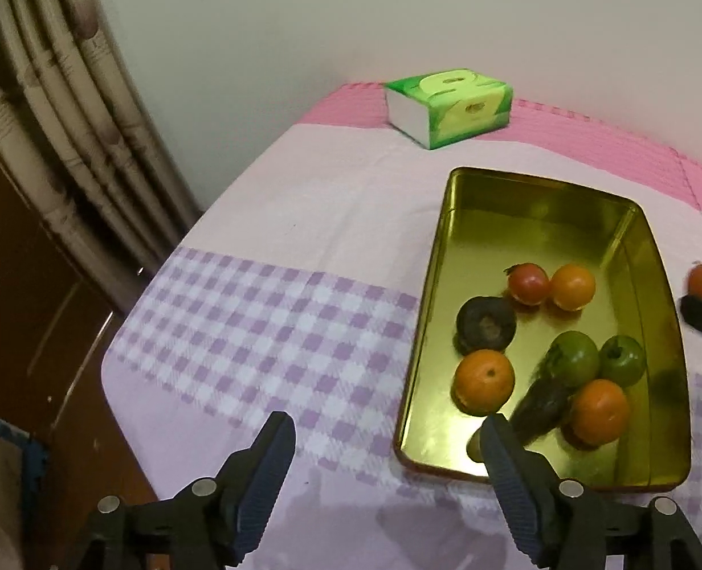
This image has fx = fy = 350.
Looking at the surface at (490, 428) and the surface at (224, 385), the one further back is the surface at (224, 385).
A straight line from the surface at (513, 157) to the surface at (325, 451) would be 0.35 m long.
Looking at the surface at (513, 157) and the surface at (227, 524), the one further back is the surface at (513, 157).
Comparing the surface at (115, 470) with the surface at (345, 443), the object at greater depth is the surface at (115, 470).
